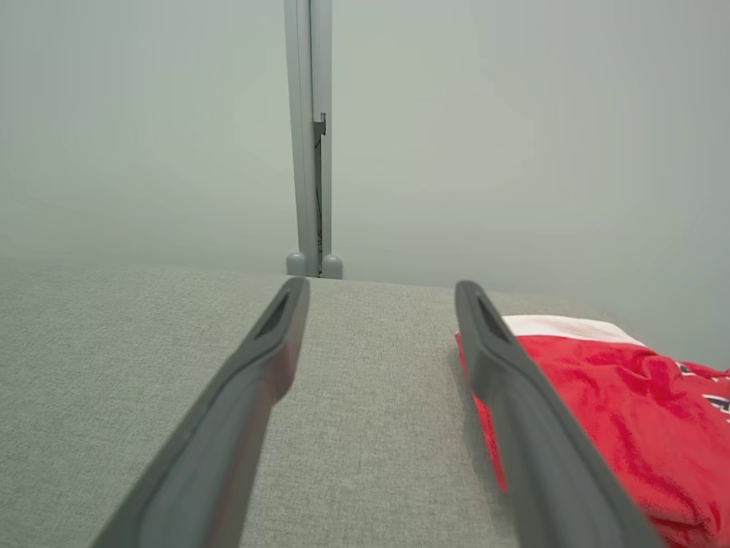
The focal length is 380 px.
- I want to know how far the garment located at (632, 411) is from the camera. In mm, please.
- 215 mm
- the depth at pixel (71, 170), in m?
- 0.712 m
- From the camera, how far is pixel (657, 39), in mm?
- 483 mm
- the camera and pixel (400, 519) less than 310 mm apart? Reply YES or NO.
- YES
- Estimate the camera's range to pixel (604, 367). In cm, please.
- 23.6 cm
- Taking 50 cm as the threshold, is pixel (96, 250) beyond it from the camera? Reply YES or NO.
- YES
